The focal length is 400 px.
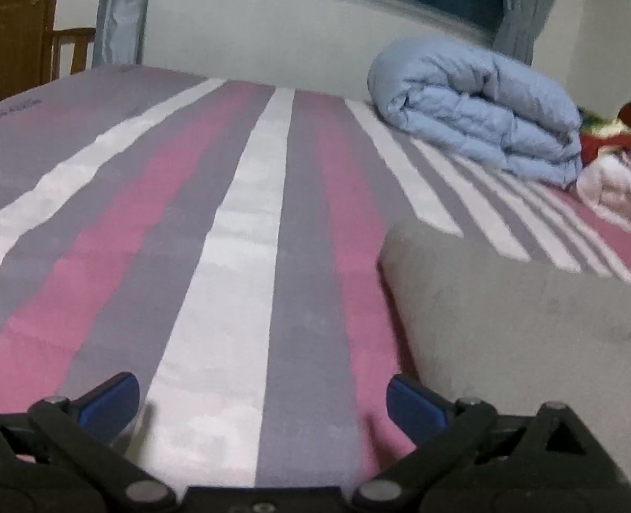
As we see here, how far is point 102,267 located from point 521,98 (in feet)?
3.004

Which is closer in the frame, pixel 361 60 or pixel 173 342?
pixel 173 342

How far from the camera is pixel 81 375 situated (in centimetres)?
16.6

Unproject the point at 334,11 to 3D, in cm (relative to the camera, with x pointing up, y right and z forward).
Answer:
(103.9, 11.1, 145.9)

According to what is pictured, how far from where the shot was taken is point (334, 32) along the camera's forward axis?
1.498 metres

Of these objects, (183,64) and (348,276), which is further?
(183,64)

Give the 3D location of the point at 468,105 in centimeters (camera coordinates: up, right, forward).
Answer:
(34.8, 35.8, 81.8)

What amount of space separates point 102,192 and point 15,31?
5.686 feet

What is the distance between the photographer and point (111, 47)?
1289 millimetres

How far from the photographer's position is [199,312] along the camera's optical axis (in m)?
0.229

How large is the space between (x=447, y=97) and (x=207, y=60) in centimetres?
111.0

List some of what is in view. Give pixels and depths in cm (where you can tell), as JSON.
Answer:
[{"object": "rolled light-blue duvet", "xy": [477, 109], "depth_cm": 82.0}, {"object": "grey pants", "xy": [525, 327]}, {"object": "bed", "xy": [115, 242], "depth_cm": 27.3}]

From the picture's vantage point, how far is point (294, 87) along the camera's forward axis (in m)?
1.587

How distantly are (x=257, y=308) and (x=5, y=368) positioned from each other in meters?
0.156

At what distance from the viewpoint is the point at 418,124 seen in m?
0.820

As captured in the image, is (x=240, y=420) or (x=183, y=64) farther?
(x=183, y=64)

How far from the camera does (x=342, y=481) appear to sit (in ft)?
0.503

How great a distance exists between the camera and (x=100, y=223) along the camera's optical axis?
0.956ft
